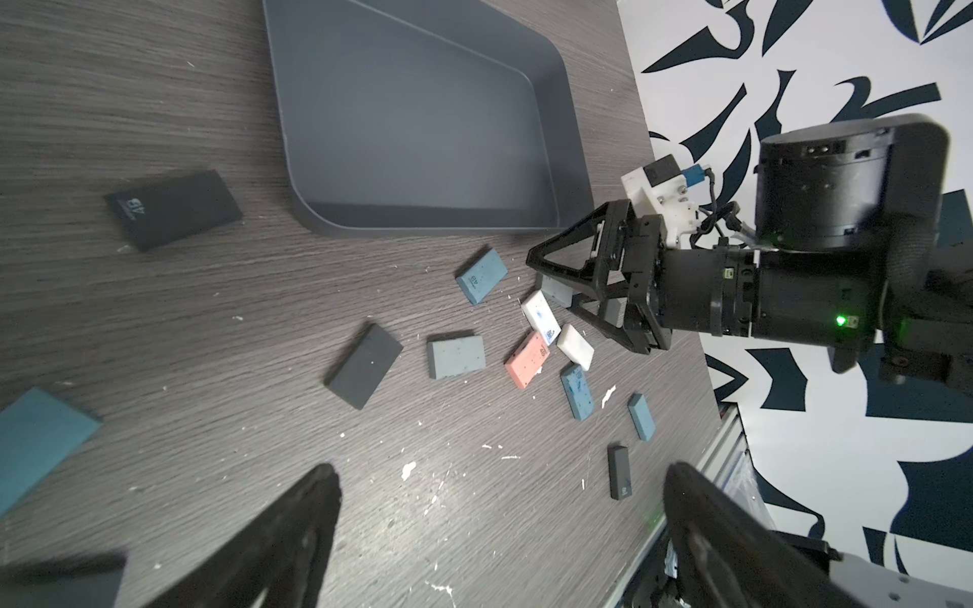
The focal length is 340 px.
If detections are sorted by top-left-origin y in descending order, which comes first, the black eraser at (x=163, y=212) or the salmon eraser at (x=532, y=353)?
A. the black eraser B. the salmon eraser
B
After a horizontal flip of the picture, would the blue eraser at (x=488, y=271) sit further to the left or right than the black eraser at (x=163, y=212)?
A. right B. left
B
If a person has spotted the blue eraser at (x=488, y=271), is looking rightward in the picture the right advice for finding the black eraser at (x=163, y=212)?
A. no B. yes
A
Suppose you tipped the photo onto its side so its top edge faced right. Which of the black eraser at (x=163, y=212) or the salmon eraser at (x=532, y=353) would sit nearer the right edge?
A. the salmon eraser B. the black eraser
B
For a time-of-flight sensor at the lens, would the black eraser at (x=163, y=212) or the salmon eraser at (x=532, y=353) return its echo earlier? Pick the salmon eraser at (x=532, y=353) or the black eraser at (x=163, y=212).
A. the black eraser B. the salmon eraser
A
